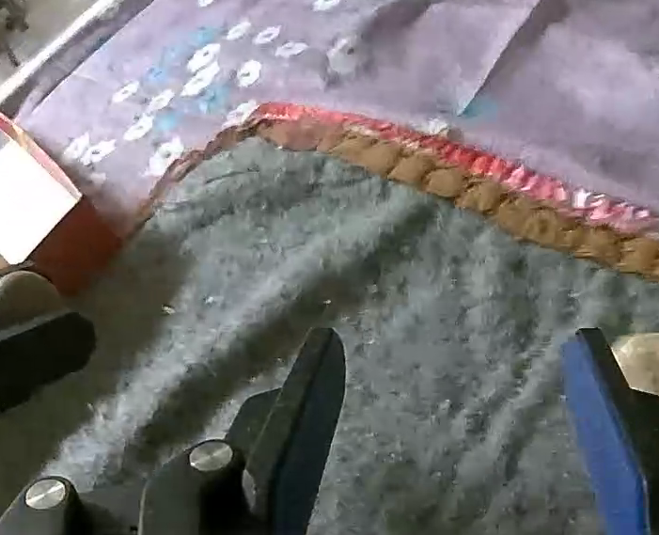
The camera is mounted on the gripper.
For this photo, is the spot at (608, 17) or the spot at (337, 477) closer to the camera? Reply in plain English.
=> The nearer one is the spot at (337, 477).
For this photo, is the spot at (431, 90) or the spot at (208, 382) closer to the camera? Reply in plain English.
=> The nearer one is the spot at (208, 382).
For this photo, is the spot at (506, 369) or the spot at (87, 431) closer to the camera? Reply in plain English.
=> The nearer one is the spot at (506, 369).
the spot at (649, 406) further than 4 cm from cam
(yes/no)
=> yes
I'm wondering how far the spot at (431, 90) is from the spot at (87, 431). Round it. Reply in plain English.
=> The distance is about 20 cm.
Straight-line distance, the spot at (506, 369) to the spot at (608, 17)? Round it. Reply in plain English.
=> Close to 18 cm.
